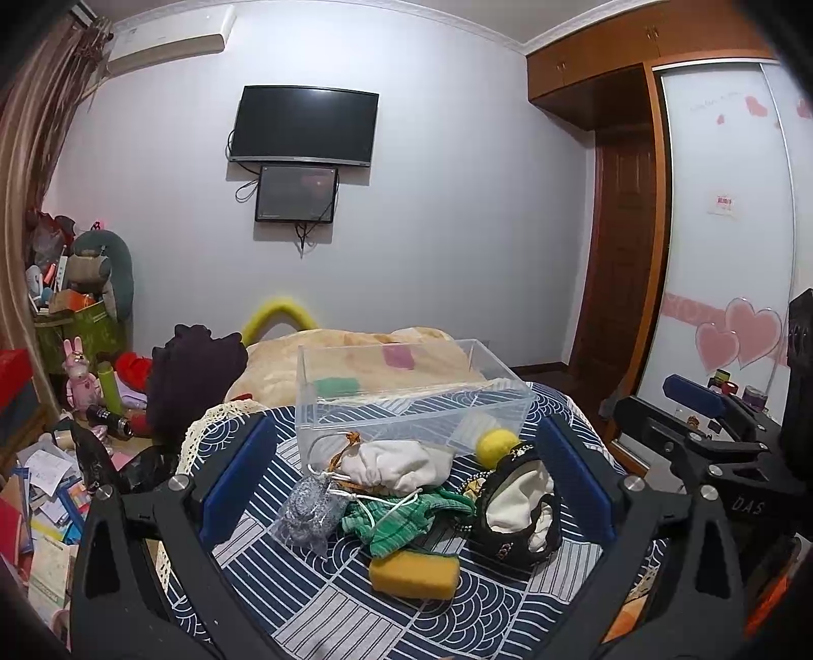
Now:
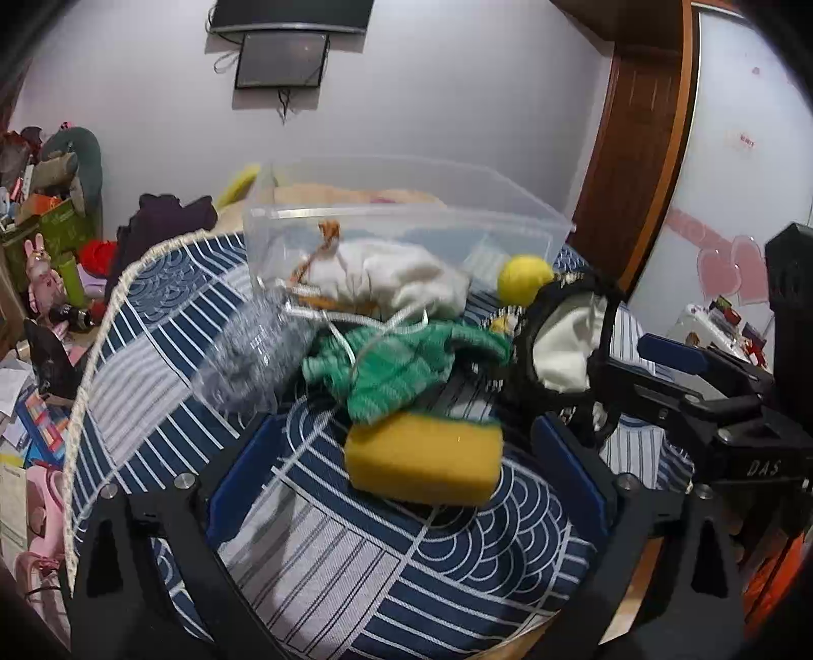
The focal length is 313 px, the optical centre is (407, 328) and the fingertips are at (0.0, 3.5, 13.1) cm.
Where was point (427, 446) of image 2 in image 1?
[416, 569]
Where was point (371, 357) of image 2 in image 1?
[383, 523]
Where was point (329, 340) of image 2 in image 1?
[357, 506]
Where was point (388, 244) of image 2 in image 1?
[393, 442]
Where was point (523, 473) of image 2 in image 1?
[486, 580]
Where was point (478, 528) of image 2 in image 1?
[453, 613]
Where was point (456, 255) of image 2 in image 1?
[448, 427]
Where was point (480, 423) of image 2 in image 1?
[447, 555]
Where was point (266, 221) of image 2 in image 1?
[311, 431]
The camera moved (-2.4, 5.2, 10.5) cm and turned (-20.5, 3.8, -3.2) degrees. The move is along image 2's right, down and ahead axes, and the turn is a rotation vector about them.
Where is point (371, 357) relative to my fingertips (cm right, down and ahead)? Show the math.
In image 1: (383, 523)
Lens distortion: too large to triangulate
Depth ≈ 13.4 cm
Right of the camera = (x - centre x) * depth / focal length = (371 - 407) * 13.4 / 313 = -1.5 cm
Down from the camera = (y - centre y) * depth / focal length = (357 - 328) * 13.4 / 313 = 1.2 cm
From the fingertips = (right, down, depth) - fingertips = (-1.5, 1.2, 13.4) - (0.0, 3.5, 13.1) = (-1.5, -2.3, 0.3) cm
Would closing now pinch that exact spot? no
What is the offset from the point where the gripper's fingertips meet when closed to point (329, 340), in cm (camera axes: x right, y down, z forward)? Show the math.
In image 1: (357, 506)
Lens distortion: too large to triangulate
Depth ≈ 16.0 cm
Right of the camera = (x - centre x) * depth / focal length = (329 - 407) * 16.0 / 313 = -4.0 cm
Down from the camera = (y - centre y) * depth / focal length = (340 - 328) * 16.0 / 313 = 0.6 cm
From the fingertips = (right, down, depth) - fingertips = (-4.0, 0.6, 16.0) - (0.0, 3.5, 13.1) = (-4.0, -2.9, 2.9) cm
Would closing now pinch that exact spot? no
